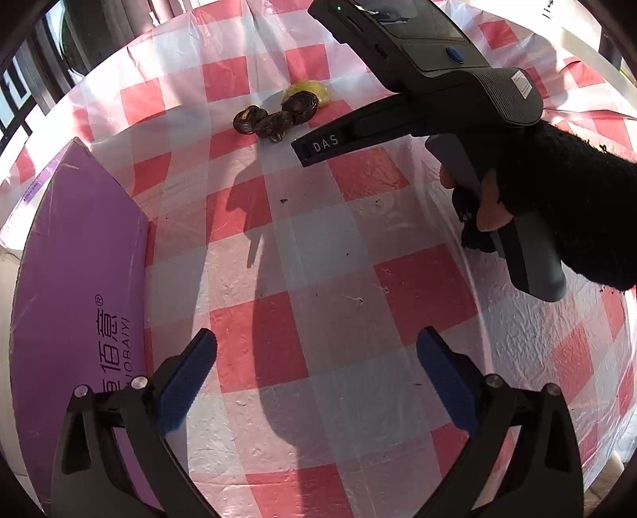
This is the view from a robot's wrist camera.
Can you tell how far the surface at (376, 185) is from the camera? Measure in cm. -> about 18.6 cm
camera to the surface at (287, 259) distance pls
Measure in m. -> about 0.165 m
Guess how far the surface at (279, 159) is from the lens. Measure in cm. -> about 21.3 cm
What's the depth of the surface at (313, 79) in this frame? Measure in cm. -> about 26.3 cm
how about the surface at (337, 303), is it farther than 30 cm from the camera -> no
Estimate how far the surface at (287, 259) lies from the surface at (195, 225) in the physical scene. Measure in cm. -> about 9.2 cm
